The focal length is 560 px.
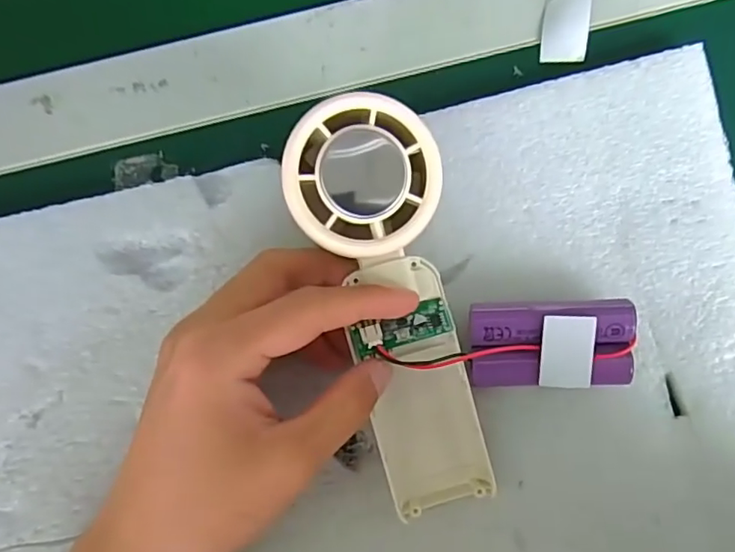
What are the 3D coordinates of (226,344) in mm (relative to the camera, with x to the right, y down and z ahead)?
(-46, 23, 185)

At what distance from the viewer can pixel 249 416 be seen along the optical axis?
0.186 metres

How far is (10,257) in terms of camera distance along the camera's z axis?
0.259 meters

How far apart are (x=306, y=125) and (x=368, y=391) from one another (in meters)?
0.098

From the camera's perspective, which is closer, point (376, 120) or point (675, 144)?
point (376, 120)

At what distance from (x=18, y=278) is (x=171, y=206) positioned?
0.246ft

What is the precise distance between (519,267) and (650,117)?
88mm

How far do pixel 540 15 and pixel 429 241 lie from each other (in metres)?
0.118

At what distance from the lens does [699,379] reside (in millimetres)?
235

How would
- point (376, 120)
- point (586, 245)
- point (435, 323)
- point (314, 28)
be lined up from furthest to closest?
point (314, 28) → point (586, 245) → point (435, 323) → point (376, 120)

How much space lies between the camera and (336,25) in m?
0.274

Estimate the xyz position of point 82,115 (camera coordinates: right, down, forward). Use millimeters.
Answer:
(-132, -74, 278)

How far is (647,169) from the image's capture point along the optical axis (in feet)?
0.809

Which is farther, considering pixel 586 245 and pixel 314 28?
pixel 314 28

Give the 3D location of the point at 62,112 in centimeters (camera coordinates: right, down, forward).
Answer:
(-14.2, -7.5, 27.9)

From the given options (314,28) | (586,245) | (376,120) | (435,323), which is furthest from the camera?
(314,28)

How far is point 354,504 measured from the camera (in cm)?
24.0

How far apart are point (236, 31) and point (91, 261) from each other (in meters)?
0.125

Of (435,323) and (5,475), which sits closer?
(435,323)

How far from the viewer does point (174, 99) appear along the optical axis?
10.86 inches

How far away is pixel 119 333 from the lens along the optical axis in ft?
0.832

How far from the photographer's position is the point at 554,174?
0.250 metres

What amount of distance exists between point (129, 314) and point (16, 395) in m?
0.061
